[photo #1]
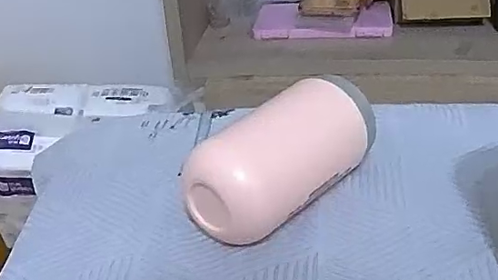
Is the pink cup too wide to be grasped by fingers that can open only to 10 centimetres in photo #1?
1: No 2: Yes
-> 1
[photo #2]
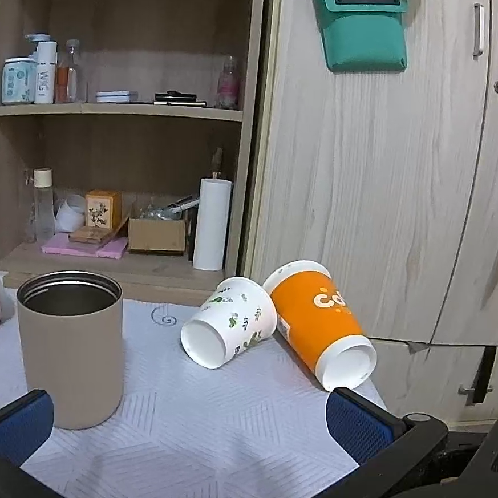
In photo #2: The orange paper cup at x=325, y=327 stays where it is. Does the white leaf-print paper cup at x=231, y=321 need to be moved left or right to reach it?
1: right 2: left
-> 1
